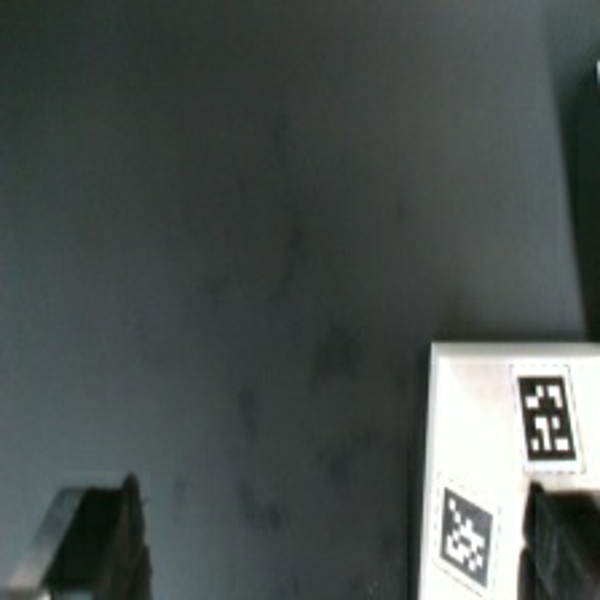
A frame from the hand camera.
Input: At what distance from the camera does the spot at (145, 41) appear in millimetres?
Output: ~167mm
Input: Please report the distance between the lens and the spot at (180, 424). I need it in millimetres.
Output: ~190mm
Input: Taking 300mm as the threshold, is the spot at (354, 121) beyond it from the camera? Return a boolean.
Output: false
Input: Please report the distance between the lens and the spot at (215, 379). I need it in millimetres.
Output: ~188mm
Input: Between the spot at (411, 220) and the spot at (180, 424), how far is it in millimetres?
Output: ~113mm
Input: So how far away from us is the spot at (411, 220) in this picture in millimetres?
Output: ~180mm
